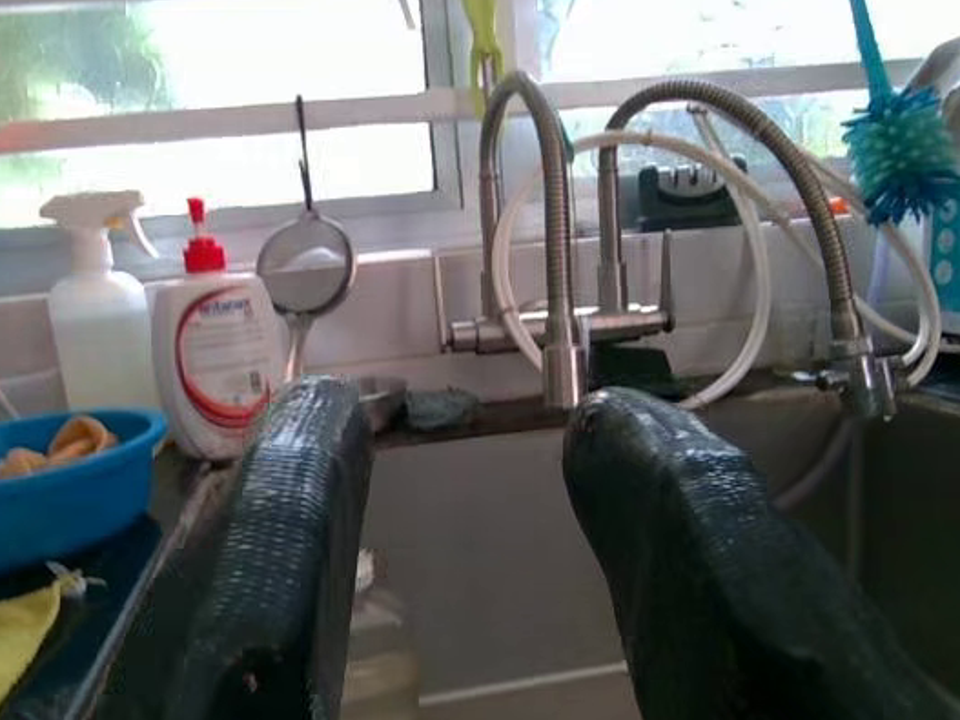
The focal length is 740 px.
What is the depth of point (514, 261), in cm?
60.4
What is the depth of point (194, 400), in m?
0.525
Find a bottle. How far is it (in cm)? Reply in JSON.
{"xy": [99, 314], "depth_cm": 52.9}
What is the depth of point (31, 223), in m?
0.636
